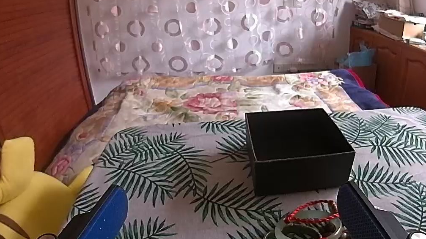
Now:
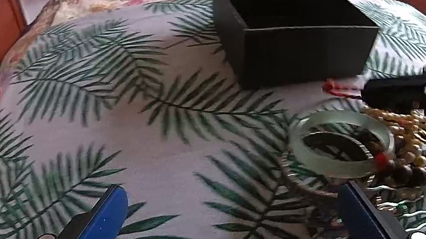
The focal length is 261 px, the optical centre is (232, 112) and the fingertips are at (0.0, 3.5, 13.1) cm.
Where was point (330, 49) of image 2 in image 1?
[318, 170]
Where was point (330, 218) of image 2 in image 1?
out of view
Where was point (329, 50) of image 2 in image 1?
[317, 170]
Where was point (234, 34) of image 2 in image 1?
[252, 161]
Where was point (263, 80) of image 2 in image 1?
[270, 190]
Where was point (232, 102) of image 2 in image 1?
[248, 203]
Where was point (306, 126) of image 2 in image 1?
[289, 220]
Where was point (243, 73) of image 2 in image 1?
[256, 186]
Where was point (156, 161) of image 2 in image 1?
[196, 232]
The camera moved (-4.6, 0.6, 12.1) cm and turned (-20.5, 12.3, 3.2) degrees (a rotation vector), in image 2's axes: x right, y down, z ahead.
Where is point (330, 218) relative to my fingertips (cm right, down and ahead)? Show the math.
In image 1: out of view, so can't triangulate
Depth ≈ 12.9 cm
Right of the camera ≈ 5.4 cm
Down from the camera ≈ 5.9 cm
From the fingertips = (right, down, depth) − fingertips = (5.4, 5.9, 12.9) − (0.0, 3.5, 13.1) = (5.4, 2.4, -0.2) cm
If I closed now, would that point be between the fingertips? no
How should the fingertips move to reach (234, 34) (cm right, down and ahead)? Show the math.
In image 1: (252, 161)
Lens distortion: small
Corrected for the turn = (252, 161) rotated by (20.5, -12.3, -3.2) degrees = (195, 67)
Parallax in x = 195 − 234 = -39 px
Pixels from centre = 195 − 232 = -37 px
Depth = (focal length × move right − pixels from centre × move ahead) ÷ parallax = (261 × (-4.6) − (-37) × 12.1) ÷ (-39) = (-1200.6 − (-447.7)) ÷ (-39) = -752.9 ÷ (-39) = 19.3 cm
Right of the camera ≈ 0.1 cm
Down from the camera ≈ -6.0 cm
From the fingertips = (right, down, depth) − fingertips = (0.1, -6.0, 19.3) − (0.0, 3.5, 13.1) = (0.1, -9.5, 6.2) cm
If I closed now, would that point be between the fingertips? no
